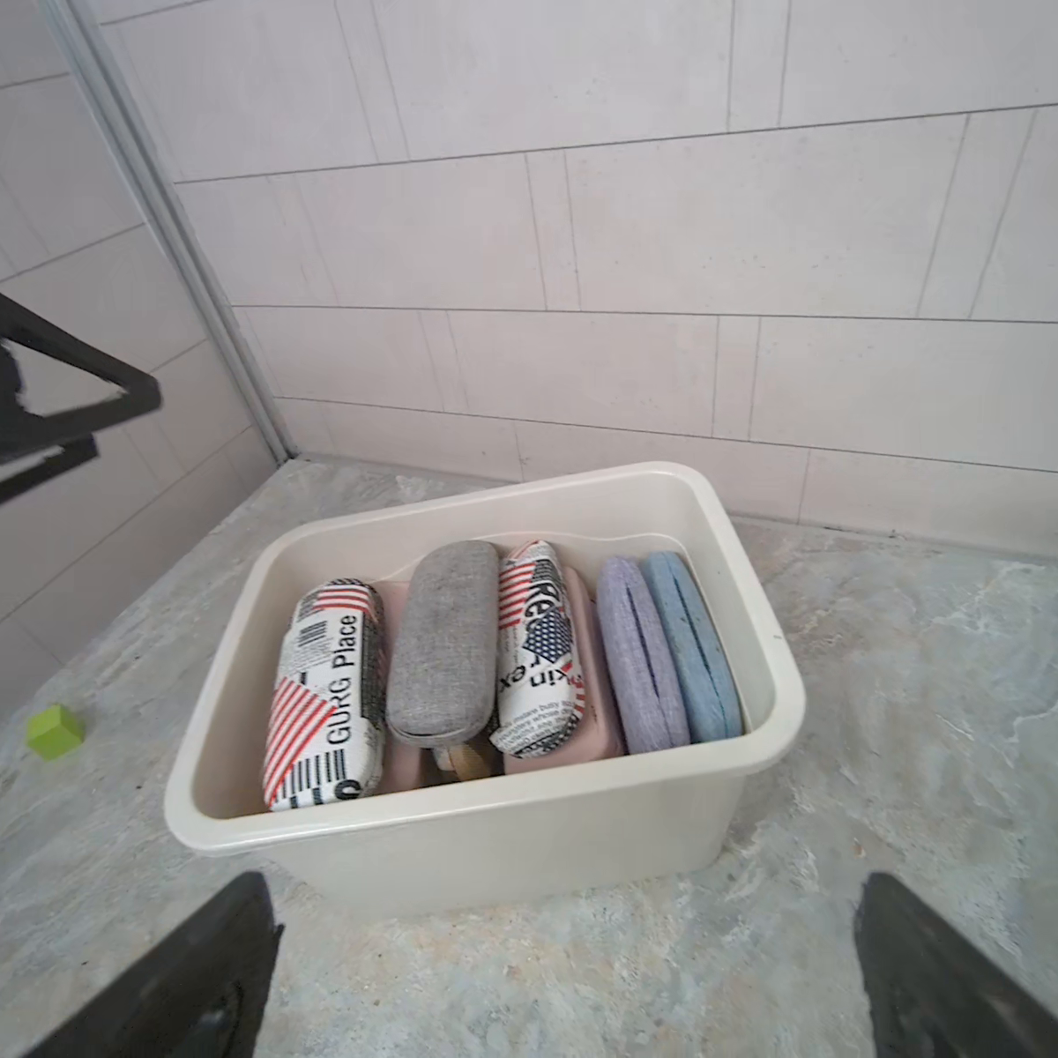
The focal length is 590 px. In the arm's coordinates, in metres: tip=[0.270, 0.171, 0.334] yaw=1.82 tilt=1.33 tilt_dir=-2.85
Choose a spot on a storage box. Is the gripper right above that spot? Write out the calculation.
Storage box: pixel (514, 852)
Going straight down, the gripper lands: below the picture
Offset right in the picture ~ -0.061 m
Offset up in the picture ~ 0.117 m
Picture right, in the arm's axes = (cos(yaw), sin(yaw)) = (cos(1.82), sin(1.82)) = (-0.247, 0.969)
Picture up, in the arm's axes = (-sin(yaw), cos(yaw)) = (-0.969, -0.247)
Move = offset right * picture right + offset up * picture up = -0.061 * (-0.247, 0.969) + 0.117 * (-0.969, -0.247) = (-0.098, -0.088) m
Target = tip + move = (0.270, 0.171) + (-0.098, -0.088) = (0.172, 0.083) m
Distance to move = sqrt((-0.098)**2 + (-0.088)**2) = 0.132 m
Lined up (within 0.02 m)? 0.132 >= 0.02, so no
